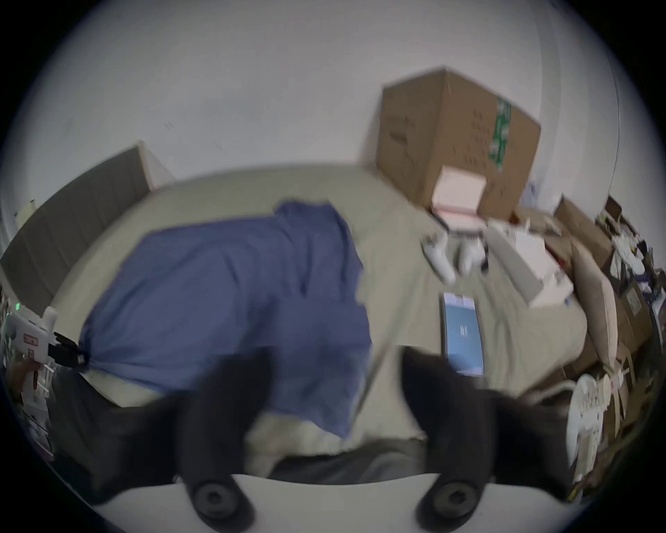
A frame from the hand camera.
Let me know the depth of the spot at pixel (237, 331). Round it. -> The depth is 10in.
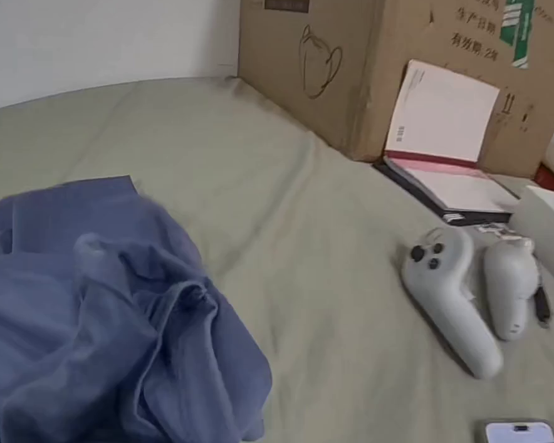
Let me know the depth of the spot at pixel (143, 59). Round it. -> The depth is 34in.
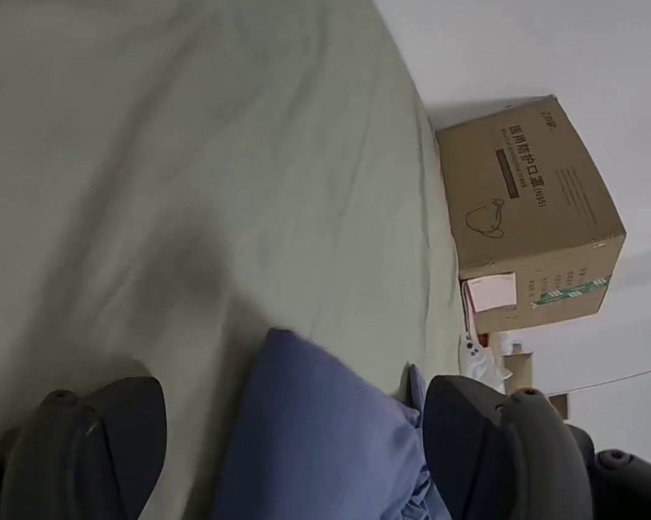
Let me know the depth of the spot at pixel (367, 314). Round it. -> The depth is 10in.
